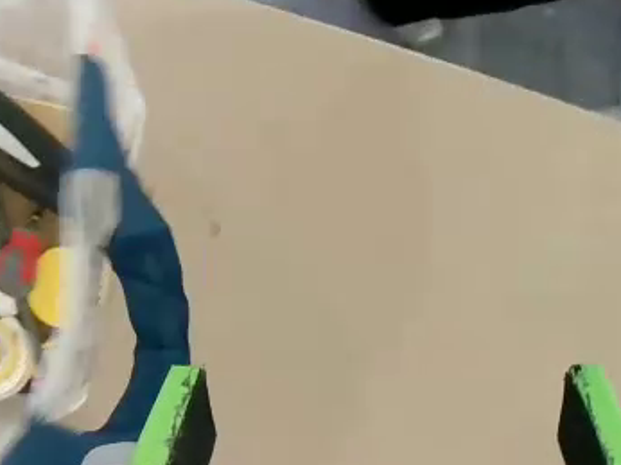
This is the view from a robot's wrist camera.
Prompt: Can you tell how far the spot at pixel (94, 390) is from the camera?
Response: 48.0 centimeters

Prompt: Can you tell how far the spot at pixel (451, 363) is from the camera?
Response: 61.1 centimeters

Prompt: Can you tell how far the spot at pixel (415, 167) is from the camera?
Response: 59.9 centimeters

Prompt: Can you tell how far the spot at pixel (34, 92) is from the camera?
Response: 44.4 centimeters

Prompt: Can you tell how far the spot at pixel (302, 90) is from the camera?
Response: 55.3 centimeters

